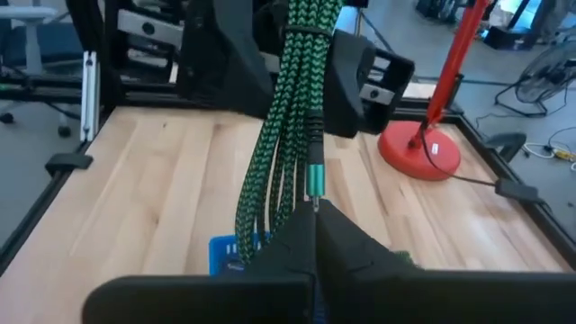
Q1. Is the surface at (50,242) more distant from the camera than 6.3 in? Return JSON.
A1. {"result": true}

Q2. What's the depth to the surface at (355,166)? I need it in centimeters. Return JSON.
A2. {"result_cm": 51.4}

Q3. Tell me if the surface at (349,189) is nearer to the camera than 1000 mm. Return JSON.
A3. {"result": true}

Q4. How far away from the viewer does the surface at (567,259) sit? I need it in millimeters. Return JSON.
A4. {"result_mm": 411}

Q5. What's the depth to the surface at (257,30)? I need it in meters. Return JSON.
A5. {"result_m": 0.169}

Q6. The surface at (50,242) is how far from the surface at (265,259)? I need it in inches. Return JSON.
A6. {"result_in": 16.2}

